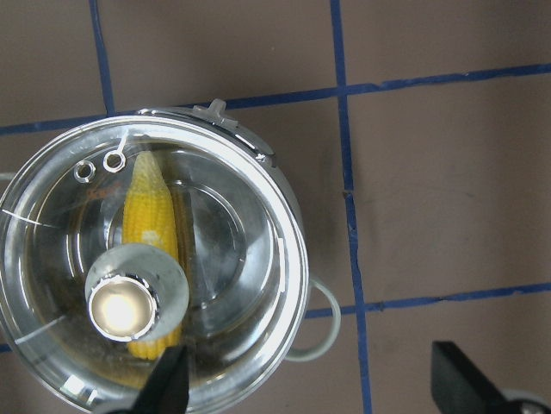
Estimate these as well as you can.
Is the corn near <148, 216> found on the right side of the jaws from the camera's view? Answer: No.
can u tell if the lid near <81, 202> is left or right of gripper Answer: Left.
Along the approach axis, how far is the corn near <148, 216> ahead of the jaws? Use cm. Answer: About 18.7 cm.
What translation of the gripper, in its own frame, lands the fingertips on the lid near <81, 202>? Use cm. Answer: 19.0 cm to the left; 4.4 cm up; 20.6 cm forward.
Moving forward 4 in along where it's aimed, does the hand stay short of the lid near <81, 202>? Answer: Yes.
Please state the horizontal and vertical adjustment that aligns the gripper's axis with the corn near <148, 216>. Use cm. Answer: 12.4 cm to the left; 3.4 cm up.
